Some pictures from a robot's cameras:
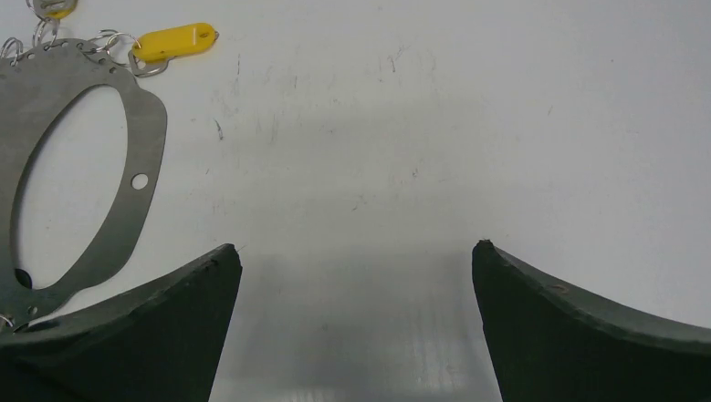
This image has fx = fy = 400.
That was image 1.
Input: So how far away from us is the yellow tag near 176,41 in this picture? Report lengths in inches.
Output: 8.8 in
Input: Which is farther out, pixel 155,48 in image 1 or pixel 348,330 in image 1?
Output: pixel 155,48 in image 1
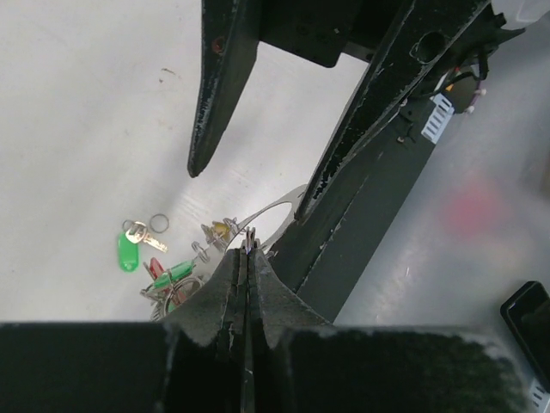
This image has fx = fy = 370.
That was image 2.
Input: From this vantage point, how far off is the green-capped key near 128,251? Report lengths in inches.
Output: 16.9 in
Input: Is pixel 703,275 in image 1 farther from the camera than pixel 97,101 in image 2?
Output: no
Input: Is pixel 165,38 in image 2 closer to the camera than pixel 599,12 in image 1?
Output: no
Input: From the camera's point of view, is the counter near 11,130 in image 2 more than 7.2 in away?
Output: yes
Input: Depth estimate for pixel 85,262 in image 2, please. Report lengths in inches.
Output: 16.5 in
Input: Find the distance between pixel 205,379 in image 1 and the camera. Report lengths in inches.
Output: 4.6 in
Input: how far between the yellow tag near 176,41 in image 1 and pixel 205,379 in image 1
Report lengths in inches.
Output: 7.4 in
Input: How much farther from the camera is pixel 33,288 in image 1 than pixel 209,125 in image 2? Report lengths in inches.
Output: 1.6 in
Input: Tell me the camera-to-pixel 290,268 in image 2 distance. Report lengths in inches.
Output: 19.2 in
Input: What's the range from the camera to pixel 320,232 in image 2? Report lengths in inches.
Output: 19.8 in
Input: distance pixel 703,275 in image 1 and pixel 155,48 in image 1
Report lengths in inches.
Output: 11.7 in
